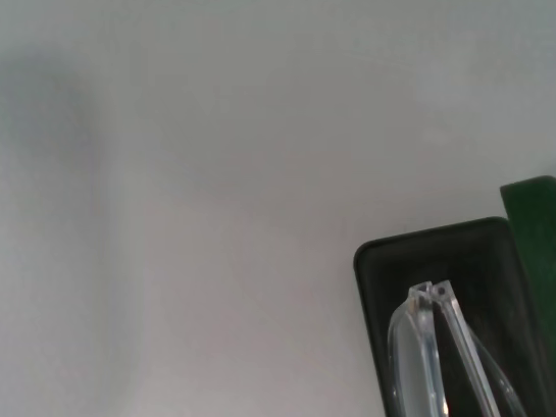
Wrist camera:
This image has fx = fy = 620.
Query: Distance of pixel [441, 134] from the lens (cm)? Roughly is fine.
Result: about 26 centimetres
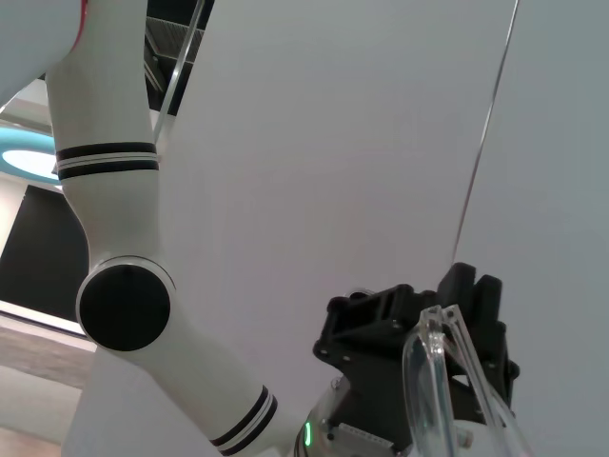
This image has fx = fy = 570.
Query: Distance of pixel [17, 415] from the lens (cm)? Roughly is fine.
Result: about 365 centimetres
